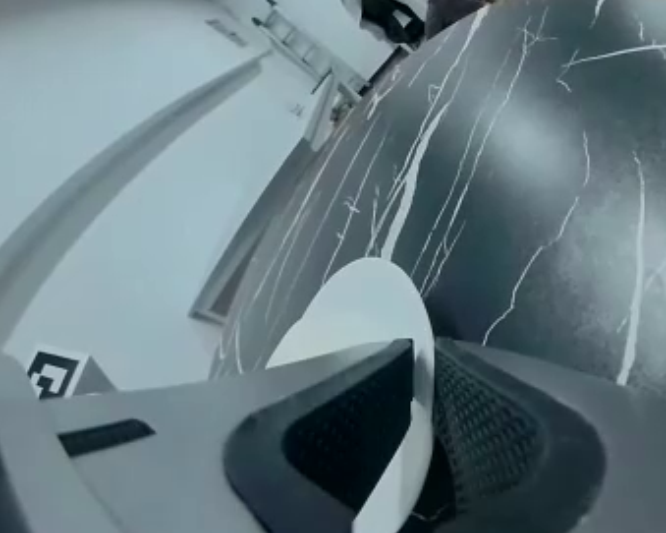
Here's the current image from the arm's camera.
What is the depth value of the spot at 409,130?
27.5 cm
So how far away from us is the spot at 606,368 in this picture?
7.4 cm
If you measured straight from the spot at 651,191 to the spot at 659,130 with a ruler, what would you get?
3.1 cm
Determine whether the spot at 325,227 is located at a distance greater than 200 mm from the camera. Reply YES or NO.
YES
